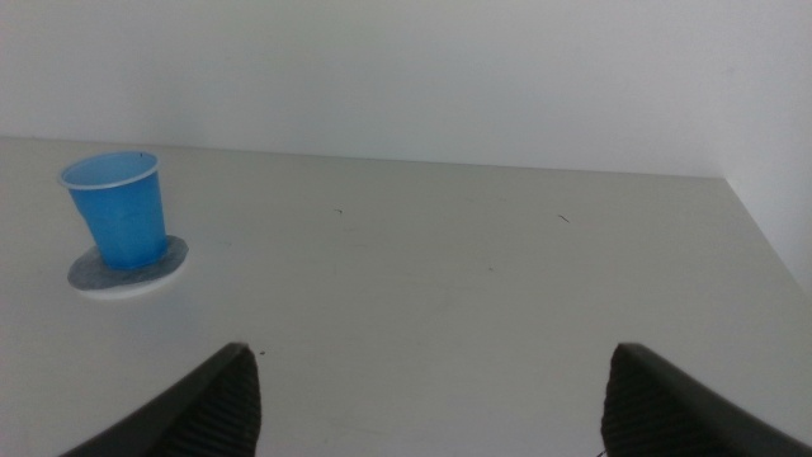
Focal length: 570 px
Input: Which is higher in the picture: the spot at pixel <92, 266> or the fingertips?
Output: In the picture, the spot at pixel <92, 266> appears higher than the fingertips.
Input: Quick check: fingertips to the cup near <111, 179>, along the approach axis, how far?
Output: Approximately 31.8 centimetres.
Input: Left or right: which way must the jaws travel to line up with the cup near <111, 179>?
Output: Pretty sure it's left.
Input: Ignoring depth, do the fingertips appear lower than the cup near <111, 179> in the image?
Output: Yes.
